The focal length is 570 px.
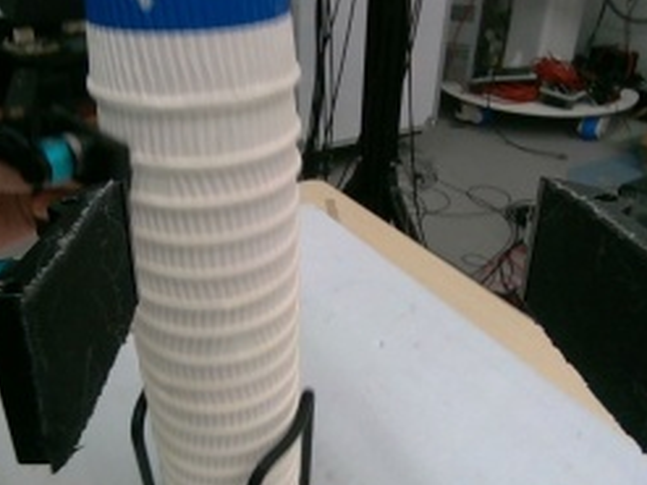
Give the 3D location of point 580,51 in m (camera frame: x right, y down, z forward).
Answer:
(1.404, -1.053, 3.223)

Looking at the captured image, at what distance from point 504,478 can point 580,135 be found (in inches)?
107.94

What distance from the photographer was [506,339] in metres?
0.545

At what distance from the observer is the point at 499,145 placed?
8.866 feet

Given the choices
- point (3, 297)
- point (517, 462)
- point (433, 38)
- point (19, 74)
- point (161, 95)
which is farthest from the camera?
point (433, 38)

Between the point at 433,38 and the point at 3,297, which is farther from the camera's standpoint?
the point at 433,38

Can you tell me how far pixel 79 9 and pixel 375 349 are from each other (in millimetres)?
370

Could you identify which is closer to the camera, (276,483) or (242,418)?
(242,418)

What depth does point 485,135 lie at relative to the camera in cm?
280.9

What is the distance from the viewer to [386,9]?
135.2 cm

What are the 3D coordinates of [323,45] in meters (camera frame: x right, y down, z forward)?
(-0.003, -0.463, 1.347)

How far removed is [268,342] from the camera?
0.807ft

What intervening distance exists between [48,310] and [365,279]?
550 mm

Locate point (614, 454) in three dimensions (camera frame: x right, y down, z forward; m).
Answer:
(0.213, 0.156, 0.431)

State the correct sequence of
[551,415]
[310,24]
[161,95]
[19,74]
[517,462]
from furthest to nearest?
[310,24] → [551,415] → [517,462] → [19,74] → [161,95]

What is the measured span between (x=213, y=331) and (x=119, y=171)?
76mm

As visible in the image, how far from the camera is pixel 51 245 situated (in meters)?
0.079

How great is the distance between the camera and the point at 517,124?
293.3 centimetres

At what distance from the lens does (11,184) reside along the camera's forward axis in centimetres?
23.8

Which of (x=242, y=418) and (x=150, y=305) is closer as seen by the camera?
(x=150, y=305)

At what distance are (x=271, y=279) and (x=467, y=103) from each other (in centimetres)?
288.3

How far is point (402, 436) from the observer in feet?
1.435

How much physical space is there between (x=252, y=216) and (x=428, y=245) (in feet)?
5.788
